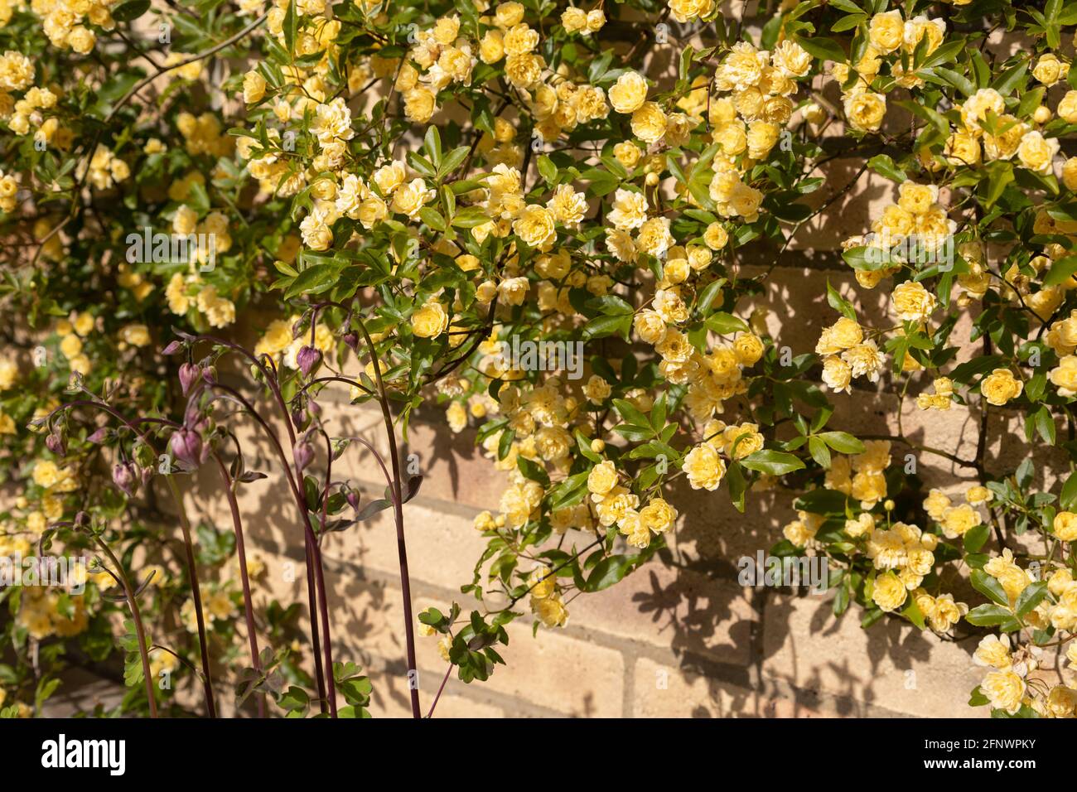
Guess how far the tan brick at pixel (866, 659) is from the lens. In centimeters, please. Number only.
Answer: 87.0
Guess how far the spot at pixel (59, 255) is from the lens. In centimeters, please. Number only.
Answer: 109.0
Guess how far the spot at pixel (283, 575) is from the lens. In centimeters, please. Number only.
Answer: 108.9
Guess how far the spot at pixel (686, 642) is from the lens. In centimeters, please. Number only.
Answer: 92.8
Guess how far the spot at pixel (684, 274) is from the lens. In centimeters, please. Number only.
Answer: 77.1
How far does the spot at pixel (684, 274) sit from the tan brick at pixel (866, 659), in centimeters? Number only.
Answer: 28.2
